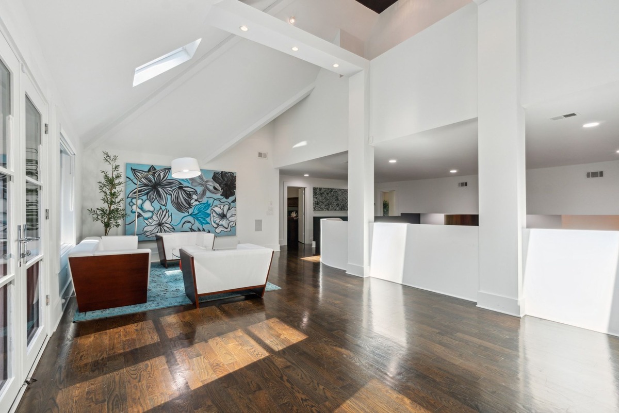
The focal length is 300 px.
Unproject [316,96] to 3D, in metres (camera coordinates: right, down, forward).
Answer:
(0.17, -2.73, 7.31)

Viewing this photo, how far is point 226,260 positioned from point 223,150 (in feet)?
14.7

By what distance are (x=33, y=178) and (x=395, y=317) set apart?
3.67 metres

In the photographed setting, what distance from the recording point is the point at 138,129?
20.4 feet

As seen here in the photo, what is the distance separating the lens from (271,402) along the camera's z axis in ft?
6.21

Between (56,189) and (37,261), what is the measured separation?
3.01 ft

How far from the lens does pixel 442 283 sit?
4391mm

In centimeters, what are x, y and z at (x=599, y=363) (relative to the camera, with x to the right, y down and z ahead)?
(234, 127, 238)

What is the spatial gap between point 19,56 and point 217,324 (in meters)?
2.75

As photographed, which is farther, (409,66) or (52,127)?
(409,66)

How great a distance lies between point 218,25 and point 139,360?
153 inches

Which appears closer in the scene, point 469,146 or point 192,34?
point 192,34

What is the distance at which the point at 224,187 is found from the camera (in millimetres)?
8203

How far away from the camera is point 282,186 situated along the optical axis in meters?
10.1

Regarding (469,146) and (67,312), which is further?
(469,146)

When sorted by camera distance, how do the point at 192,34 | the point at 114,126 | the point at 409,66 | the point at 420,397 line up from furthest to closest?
the point at 114,126 → the point at 409,66 → the point at 192,34 → the point at 420,397

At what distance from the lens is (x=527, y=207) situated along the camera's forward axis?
820cm

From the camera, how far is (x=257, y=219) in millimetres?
8875

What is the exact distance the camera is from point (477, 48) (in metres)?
3.85

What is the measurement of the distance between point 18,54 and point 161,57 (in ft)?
9.57

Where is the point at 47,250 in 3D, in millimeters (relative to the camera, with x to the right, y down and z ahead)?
(-2434, 407, 2744)

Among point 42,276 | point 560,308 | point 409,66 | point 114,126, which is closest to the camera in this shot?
point 42,276

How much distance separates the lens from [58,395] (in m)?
1.95
